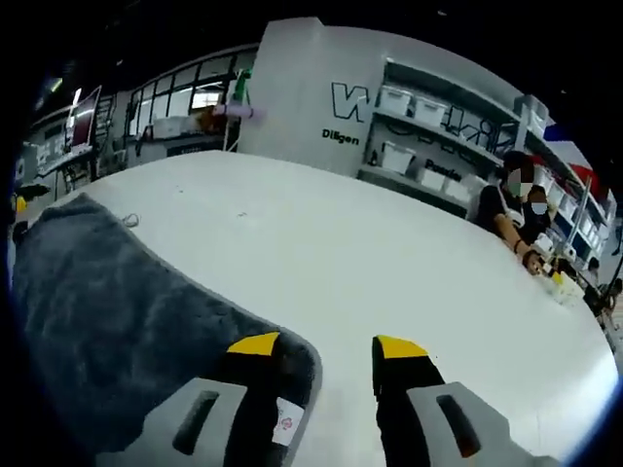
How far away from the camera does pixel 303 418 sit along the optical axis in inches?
4.02

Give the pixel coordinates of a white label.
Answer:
(285, 425)

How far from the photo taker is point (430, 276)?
0.959 ft

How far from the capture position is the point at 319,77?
193.5 cm

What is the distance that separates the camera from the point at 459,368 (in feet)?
0.489

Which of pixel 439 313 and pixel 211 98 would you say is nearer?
pixel 439 313

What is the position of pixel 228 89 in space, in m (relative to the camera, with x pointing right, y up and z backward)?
(-1.735, 2.825, -2.683)

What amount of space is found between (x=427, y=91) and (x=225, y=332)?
2.706 metres

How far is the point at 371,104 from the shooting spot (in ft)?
4.816

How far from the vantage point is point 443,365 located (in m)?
0.153

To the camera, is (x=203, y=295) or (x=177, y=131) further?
(x=177, y=131)

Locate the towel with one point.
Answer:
[107, 312]

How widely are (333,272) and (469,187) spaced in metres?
2.072

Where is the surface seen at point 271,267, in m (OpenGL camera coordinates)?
(-0.062, -0.028, -0.239)

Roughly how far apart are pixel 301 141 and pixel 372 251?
2.471m

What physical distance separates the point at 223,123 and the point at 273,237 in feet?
9.074

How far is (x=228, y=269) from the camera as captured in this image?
21.6cm

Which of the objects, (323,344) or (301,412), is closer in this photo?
(301,412)

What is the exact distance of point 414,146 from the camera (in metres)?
2.060
